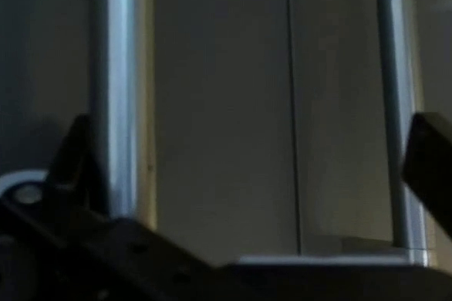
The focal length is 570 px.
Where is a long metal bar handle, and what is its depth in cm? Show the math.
Pixel: (122, 94)
Opposite edges: (95, 9), (152, 8)
Span in the image = √((152 − 95)² + (9 − 8)²) = 57 px
Actual span ≈ 1.4 cm
Depth = focal length × actual span ÷ span in the image = 570 × 1.4 ÷ 57 = 14.0 cm
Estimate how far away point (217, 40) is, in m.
0.21
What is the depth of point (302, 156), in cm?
24.1
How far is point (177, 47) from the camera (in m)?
0.20
